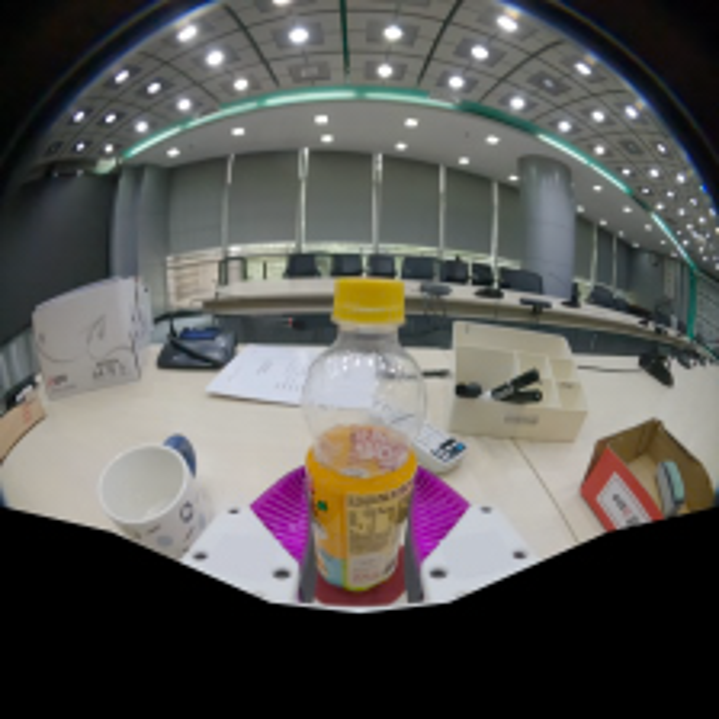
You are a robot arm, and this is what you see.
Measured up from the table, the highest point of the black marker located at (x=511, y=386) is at 0.103 meters.
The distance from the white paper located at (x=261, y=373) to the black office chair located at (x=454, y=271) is 5.176 meters.
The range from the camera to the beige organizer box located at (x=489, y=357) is 0.409 meters.
